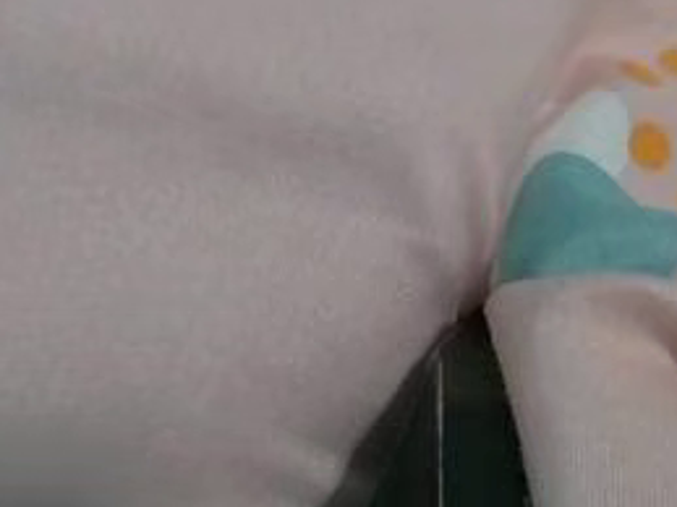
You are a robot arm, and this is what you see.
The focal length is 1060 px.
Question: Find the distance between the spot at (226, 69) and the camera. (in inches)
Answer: I'd say 4 inches.

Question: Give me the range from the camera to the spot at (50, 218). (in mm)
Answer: Maybe 88 millimeters.

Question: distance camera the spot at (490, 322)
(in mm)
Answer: Close to 87 millimeters.

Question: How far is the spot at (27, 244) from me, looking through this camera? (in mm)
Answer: Estimated at 87 millimeters.

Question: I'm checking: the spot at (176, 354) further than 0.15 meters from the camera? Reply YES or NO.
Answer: NO.

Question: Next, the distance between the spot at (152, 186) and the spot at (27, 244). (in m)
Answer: Best guess: 0.01 meters.

